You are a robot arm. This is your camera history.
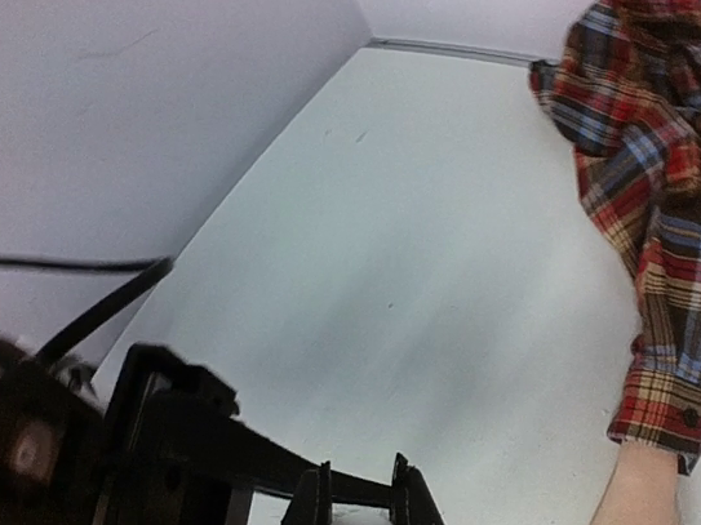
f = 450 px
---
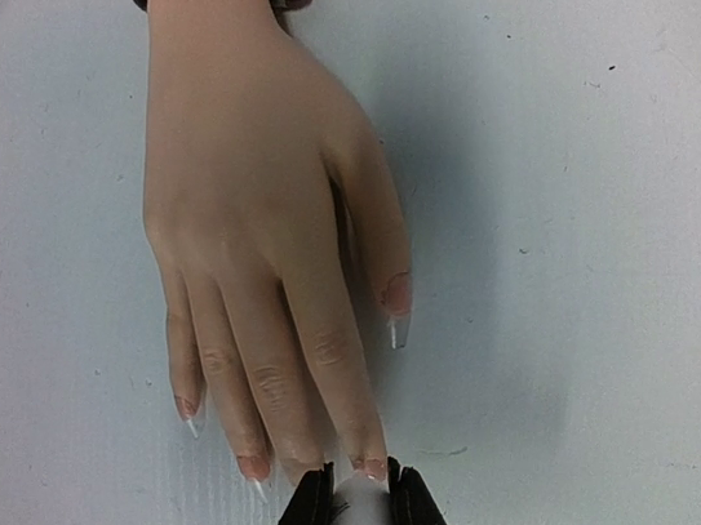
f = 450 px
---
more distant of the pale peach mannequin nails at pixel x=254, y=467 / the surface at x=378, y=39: surface at x=378, y=39
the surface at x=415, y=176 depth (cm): 15.6
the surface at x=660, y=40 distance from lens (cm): 14.9
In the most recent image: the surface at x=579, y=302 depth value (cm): 14.2
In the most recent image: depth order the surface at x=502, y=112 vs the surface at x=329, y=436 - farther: surface at x=502, y=112
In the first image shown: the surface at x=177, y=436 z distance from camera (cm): 11.6
